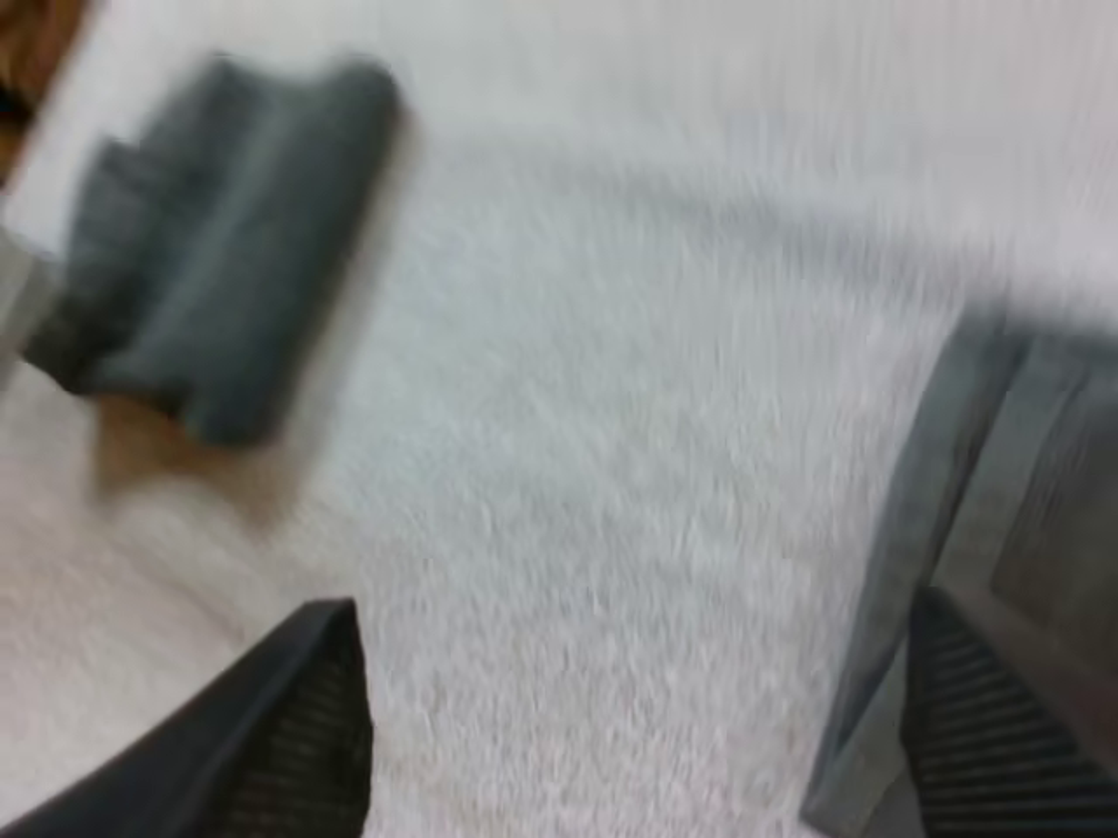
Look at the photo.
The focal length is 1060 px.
Prompt: Relative to the bunched towel located at (229, 243), where is the folded towel located at (1015, 489) along the camera's left/right, up/down and forward/back axes? Give it in inches. Count left and down and forward as positive. Answer in JSON.
Response: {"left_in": -10.3, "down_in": 3.6, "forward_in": -5.2}

Prompt: Is the bunched towel located at (229, 243) too wide to fit between the fingers when they open to 3 inches? Answer in JSON.
Response: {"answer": true}

